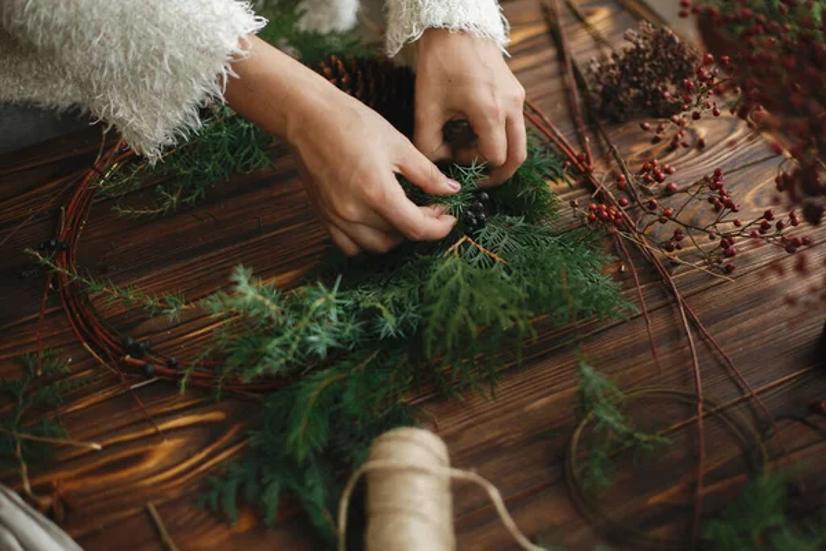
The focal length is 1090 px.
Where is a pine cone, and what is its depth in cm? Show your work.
Location: (375, 86)
Edge pixels: (326, 58), (412, 108)
Size in pixels = sqrt((412 - 326)^2 + (108 - 58)^2) = 99 px
Actual size: about 8.0 cm
Distance from the camera = focal length * actual size / size in pixels = 1090 * 8.0 / 99 = 88.1 cm
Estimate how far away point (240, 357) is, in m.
0.755
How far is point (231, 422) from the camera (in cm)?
76.3
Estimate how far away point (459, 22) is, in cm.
82.5
